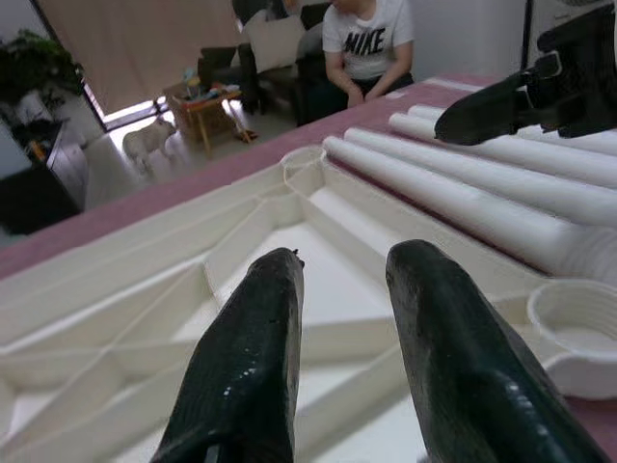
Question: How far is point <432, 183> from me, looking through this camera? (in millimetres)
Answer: About 349mm.

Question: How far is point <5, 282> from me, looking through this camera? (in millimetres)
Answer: About 361mm.

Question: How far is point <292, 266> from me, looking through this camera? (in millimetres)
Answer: About 85mm.

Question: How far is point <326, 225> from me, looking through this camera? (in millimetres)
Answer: About 356mm.

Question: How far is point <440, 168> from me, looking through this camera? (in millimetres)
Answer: About 388mm.

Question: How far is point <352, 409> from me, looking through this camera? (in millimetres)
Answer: About 195mm.

